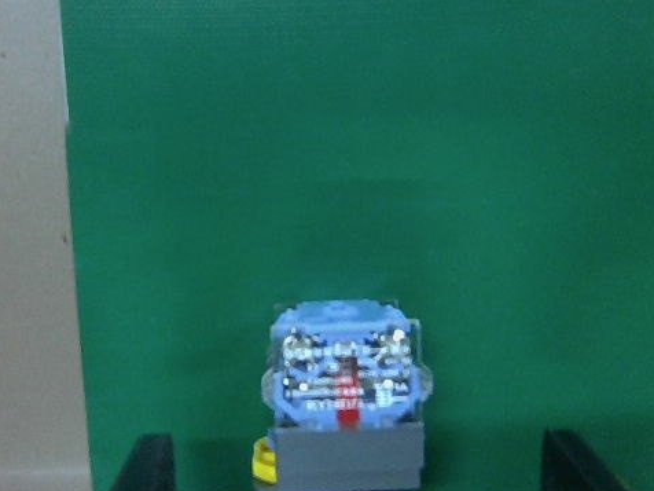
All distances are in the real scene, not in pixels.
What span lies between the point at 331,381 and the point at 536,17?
0.10 metres

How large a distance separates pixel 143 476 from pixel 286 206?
67 millimetres

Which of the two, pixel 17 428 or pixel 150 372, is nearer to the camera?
pixel 150 372

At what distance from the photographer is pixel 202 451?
0.16 m

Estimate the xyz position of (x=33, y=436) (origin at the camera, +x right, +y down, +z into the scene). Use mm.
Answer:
(-109, 71, 236)

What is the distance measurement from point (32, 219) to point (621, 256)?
0.19 meters

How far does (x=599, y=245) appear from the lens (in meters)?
0.16

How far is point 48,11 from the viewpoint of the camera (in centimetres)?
21.3

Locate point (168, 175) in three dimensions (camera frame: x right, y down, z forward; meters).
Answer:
(-0.038, -0.017, 0.152)

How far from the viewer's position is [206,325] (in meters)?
0.16

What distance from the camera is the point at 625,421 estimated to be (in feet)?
0.55

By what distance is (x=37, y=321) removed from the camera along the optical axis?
0.752 feet

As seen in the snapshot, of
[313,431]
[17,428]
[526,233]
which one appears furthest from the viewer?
[17,428]

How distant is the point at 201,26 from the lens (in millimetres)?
147

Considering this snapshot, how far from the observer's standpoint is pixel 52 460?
237 mm

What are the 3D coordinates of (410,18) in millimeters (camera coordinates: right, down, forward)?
(20, -54, 150)

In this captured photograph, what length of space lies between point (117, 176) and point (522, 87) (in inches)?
3.95

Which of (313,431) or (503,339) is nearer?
(313,431)

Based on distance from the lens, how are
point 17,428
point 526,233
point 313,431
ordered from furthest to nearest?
point 17,428, point 526,233, point 313,431

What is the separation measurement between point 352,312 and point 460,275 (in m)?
0.03

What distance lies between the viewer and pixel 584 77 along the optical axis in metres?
0.15

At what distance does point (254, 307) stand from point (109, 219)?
0.04 metres
